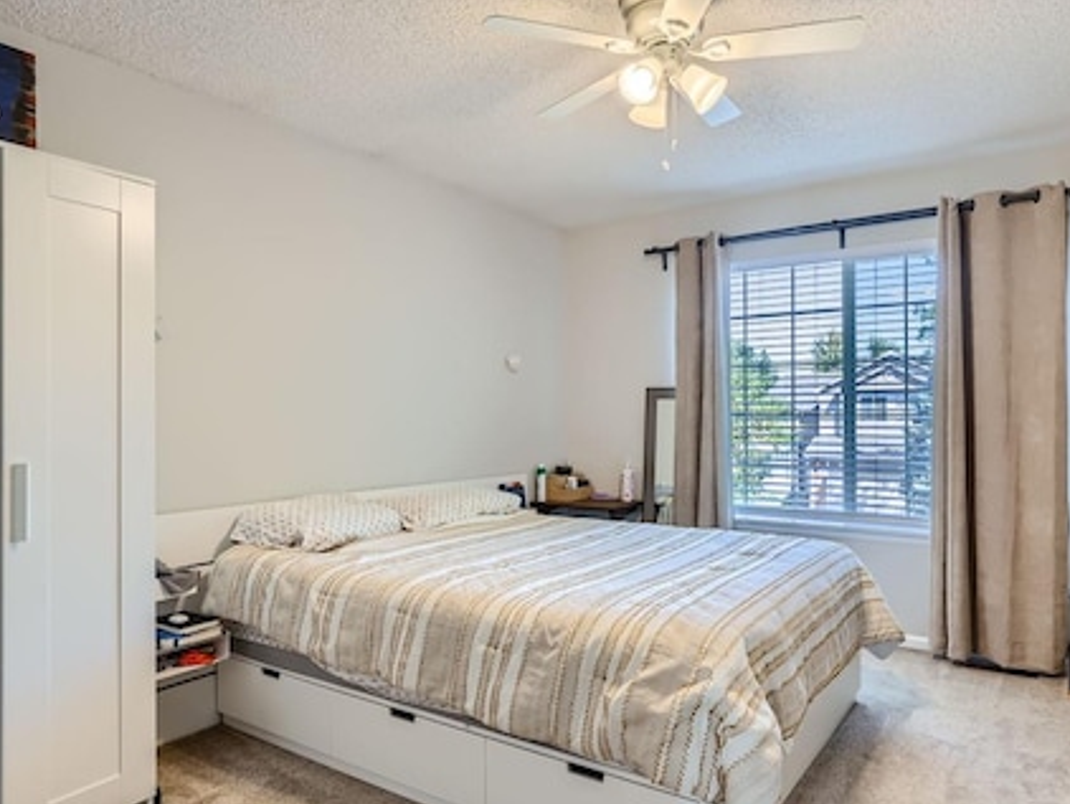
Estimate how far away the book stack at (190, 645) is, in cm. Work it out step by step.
Edges: (155, 632), (225, 632)
Physical size ~ 25.1 cm
Apparent size = 225 - 155 = 70 px
Focal length ~ 730 px
Depth = focal length * physical size / apparent size = 730 * 25.1 / 70 = 261.8 cm
